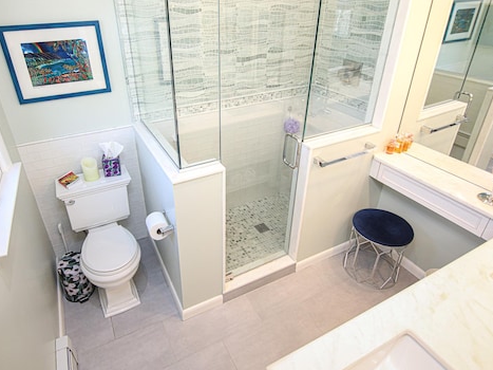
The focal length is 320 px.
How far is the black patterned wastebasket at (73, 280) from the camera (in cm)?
240.0
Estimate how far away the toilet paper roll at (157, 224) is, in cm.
193.6
